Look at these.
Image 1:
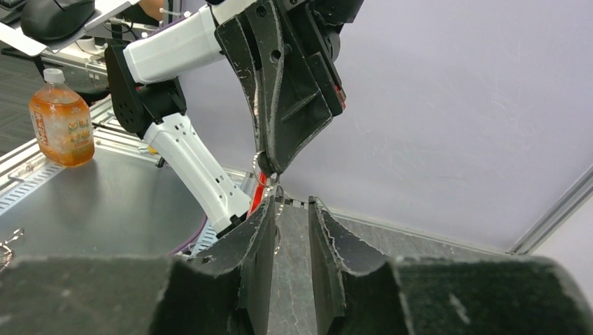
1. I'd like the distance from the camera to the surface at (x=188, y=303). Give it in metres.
0.038 m
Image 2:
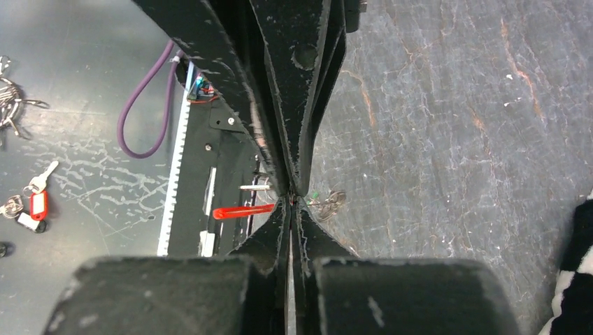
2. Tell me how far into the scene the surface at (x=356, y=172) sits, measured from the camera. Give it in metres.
0.458 m
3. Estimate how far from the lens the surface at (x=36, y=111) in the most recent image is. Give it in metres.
0.456 m
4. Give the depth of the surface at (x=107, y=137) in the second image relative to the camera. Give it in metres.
0.453 m
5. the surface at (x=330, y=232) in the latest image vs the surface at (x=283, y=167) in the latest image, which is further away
The surface at (x=330, y=232) in the latest image
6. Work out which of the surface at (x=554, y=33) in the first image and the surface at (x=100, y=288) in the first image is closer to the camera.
The surface at (x=100, y=288) in the first image
